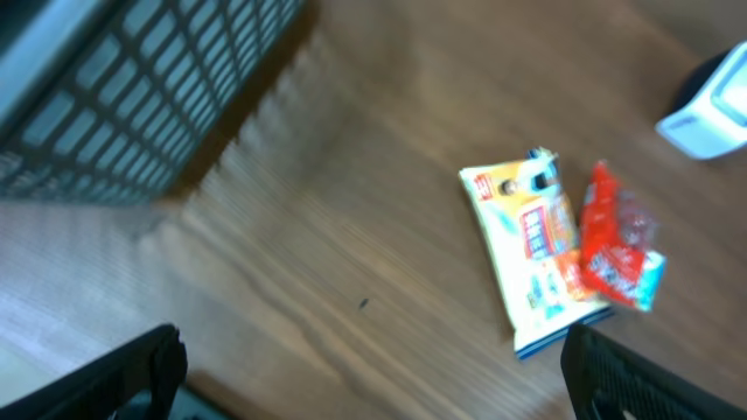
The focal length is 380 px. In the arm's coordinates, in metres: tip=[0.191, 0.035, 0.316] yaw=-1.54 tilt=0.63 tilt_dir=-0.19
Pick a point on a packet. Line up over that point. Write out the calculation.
Packet: at (515, 190)
Where the gripper would land: (325, 286)
Offset right in the image ≈ 0.204 m
Offset up in the image ≈ 0.108 m
Image right, in the arm's axes = (cos(yaw), sin(yaw)) = (cos(-1.54), sin(-1.54)) = (0.031, -1.000)
Image up, in the arm's axes = (-sin(yaw), cos(yaw)) = (1.000, 0.031)
Move = offset right × image right + offset up × image up = 0.204 × (0.031, -1.000) + 0.108 × (1.000, 0.031) = (0.114, -0.201) m
Goal = tip + move = (0.191, 0.035) + (0.114, -0.201) = (0.305, -0.166) m
Distance to move = √(0.114² + (-0.201)²) = 0.231 m
Already lined up (within 0.02 m)? 0.231 ≥ 0.02, so no
